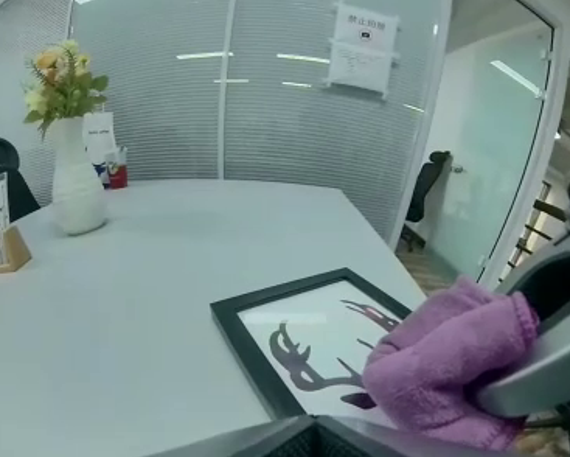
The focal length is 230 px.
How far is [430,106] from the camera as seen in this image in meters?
1.193

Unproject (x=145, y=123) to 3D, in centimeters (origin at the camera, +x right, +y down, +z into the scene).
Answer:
(-79.6, -63.6, 129.8)

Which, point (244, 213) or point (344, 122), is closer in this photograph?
point (244, 213)

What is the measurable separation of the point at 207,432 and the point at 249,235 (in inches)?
11.56

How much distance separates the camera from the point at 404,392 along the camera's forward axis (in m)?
0.069

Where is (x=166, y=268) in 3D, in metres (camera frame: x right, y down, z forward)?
(-0.140, 0.041, 0.265)

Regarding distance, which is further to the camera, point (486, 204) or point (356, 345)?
point (486, 204)

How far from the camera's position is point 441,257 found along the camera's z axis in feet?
6.524

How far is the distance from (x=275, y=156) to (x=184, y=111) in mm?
565

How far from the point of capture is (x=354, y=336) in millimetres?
158

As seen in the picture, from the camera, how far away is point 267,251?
0.318 metres

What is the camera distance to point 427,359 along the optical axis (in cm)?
7.0

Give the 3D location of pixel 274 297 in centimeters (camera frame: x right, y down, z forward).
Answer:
(-1.0, 6.0, 19.9)

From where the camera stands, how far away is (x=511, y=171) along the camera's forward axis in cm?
136.4

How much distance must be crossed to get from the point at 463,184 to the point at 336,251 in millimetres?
2234

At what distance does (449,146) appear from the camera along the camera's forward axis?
2.178m

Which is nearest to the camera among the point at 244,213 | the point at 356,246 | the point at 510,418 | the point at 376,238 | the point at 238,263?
the point at 510,418

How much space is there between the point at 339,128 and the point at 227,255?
3.901ft

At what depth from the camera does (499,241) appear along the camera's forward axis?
1368 millimetres

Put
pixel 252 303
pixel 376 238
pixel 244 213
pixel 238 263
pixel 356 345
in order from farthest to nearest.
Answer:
pixel 244 213 → pixel 376 238 → pixel 238 263 → pixel 252 303 → pixel 356 345

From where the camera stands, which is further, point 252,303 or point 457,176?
point 457,176

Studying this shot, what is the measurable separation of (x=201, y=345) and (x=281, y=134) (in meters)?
1.289

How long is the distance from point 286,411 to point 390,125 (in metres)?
1.458
